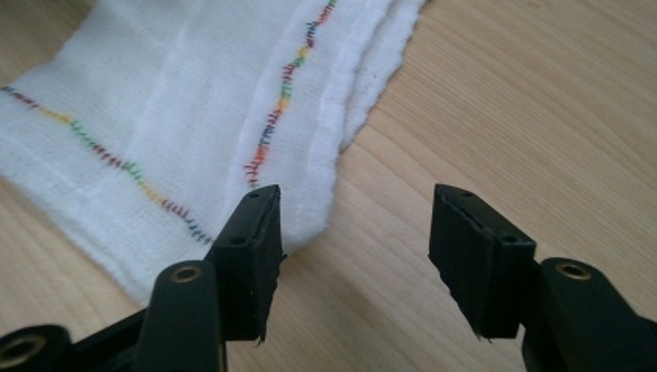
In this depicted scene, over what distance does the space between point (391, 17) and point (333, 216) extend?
0.14 m

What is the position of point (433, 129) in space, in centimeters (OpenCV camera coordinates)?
(5.5, -2.9, 17.6)

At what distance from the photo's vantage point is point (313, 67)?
0.18 meters

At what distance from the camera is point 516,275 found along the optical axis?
2.73 inches

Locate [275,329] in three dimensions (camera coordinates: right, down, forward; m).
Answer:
(-0.020, 0.054, 0.126)

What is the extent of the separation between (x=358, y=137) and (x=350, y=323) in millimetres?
86

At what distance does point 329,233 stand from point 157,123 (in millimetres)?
95

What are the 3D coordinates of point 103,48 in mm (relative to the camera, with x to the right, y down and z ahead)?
(-115, -70, 170)

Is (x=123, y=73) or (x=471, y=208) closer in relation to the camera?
(x=471, y=208)

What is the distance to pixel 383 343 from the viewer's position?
128 millimetres

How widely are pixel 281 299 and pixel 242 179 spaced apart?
0.06 m

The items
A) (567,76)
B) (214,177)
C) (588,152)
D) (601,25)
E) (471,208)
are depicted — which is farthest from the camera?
(601,25)

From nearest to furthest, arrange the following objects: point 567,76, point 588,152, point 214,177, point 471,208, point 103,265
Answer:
point 471,208 < point 103,265 < point 214,177 < point 588,152 < point 567,76

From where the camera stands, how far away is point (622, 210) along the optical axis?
0.17 meters

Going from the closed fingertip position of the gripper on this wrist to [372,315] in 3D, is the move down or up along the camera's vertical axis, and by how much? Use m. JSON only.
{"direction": "down", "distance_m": 0.044}

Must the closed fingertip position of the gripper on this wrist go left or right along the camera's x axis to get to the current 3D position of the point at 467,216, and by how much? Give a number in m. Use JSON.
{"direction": "right", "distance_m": 0.025}

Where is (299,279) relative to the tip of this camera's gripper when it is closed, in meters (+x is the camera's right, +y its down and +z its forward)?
(-0.020, 0.031, 0.022)

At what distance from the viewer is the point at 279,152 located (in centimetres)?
15.7

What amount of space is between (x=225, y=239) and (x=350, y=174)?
0.310 feet

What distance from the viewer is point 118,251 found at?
0.424ft

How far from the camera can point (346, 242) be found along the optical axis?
0.471 feet

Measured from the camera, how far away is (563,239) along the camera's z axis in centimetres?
15.8

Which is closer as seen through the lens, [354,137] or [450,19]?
[354,137]

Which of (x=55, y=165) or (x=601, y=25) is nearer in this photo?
(x=55, y=165)

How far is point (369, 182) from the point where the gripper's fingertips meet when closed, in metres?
0.05

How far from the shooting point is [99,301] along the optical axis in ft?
0.40

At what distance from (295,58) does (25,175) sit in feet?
0.44
